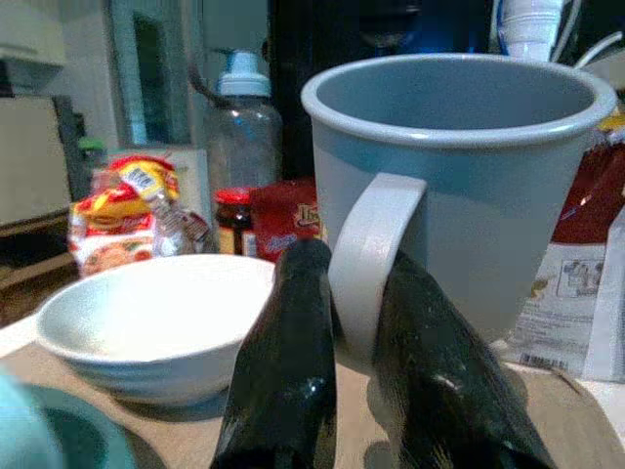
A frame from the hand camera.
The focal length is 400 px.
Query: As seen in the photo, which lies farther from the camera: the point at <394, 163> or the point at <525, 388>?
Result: the point at <525, 388>
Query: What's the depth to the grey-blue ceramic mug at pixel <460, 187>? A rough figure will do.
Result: ~9cm
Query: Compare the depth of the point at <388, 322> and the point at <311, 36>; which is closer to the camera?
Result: the point at <388, 322>
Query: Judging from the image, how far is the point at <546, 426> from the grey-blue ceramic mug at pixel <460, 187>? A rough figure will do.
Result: ~20cm
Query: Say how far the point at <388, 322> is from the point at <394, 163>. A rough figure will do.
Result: ~4cm
